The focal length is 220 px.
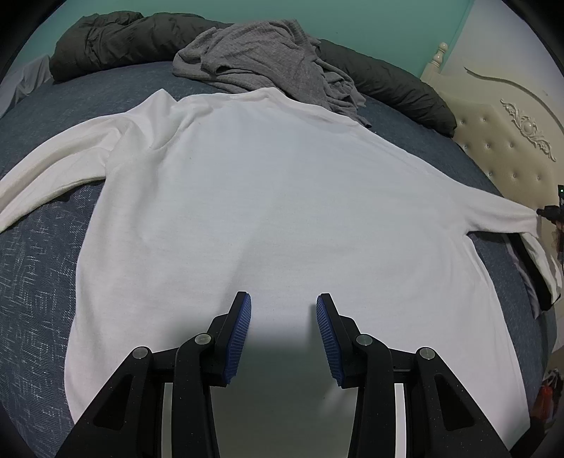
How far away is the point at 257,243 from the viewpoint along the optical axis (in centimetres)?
14.6

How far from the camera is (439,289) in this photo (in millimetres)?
181

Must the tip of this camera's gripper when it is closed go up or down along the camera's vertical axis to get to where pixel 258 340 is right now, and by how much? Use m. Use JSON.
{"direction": "down", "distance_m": 0.020}

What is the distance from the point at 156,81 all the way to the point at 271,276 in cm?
45.0

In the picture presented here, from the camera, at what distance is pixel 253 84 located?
1.029 ft

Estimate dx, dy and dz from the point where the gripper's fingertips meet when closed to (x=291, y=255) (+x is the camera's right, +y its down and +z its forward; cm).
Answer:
(0.6, -2.4, 1.9)

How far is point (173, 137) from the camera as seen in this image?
182mm

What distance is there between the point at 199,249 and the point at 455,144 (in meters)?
1.182

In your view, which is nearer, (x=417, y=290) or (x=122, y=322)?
(x=122, y=322)

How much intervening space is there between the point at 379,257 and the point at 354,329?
0.356 ft

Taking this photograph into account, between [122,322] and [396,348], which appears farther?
[396,348]

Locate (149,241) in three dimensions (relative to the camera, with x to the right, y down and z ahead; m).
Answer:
(-0.083, 0.001, 0.118)

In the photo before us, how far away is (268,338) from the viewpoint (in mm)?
113

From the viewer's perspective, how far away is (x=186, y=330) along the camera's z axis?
0.100 m

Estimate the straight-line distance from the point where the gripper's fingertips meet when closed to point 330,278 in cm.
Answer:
3.9

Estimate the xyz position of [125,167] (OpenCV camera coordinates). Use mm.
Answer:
(-117, -54, 125)

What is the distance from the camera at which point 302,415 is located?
91 mm

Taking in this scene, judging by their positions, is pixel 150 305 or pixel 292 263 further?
pixel 292 263

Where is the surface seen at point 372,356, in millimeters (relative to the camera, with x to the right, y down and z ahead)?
(32, 41, 66)

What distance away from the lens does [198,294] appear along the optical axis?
0.114 m

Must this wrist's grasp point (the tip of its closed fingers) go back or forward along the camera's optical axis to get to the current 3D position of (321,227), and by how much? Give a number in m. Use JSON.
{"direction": "forward", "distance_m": 0.044}

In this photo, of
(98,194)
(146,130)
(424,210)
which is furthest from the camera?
(424,210)

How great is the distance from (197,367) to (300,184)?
0.570 feet

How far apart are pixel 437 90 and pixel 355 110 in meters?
0.927

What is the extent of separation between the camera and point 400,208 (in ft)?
0.785

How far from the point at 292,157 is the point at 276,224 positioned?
0.332 ft

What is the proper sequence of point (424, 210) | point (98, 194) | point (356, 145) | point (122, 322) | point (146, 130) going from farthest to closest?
point (356, 145), point (424, 210), point (146, 130), point (98, 194), point (122, 322)
